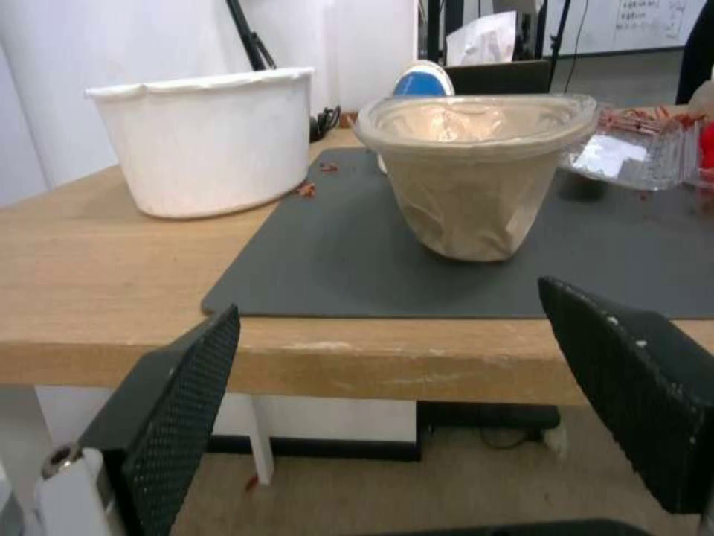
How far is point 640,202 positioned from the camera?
29.6 cm

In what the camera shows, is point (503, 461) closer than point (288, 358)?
No

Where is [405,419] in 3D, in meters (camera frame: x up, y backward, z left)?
(-0.314, -1.026, -0.141)

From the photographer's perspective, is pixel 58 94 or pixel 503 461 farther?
pixel 503 461

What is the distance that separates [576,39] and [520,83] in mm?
2087

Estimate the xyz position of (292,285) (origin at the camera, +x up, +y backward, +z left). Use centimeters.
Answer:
(-0.7, -22.8, 3.9)

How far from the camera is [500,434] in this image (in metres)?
1.114

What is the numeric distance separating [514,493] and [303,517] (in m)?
0.559

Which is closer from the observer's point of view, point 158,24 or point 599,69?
point 158,24

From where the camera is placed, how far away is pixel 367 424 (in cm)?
104.6

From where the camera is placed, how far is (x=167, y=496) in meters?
0.076

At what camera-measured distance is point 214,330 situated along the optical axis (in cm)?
9.9

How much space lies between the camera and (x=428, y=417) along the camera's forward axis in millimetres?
1142

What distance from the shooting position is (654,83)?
2415 mm

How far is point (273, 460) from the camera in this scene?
1.090 metres

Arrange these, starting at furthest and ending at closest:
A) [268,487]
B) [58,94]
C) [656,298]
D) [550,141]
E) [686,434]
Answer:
[268,487] > [58,94] > [656,298] > [550,141] > [686,434]

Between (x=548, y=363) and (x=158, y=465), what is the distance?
155 mm

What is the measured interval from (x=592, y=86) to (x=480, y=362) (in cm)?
293.7

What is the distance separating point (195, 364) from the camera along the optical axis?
0.089 m

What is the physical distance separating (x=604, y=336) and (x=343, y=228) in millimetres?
225

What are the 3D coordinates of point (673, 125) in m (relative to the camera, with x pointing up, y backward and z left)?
(0.117, -0.386, -0.340)

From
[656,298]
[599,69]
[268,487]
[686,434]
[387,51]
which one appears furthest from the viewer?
[599,69]

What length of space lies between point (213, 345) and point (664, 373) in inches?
4.07
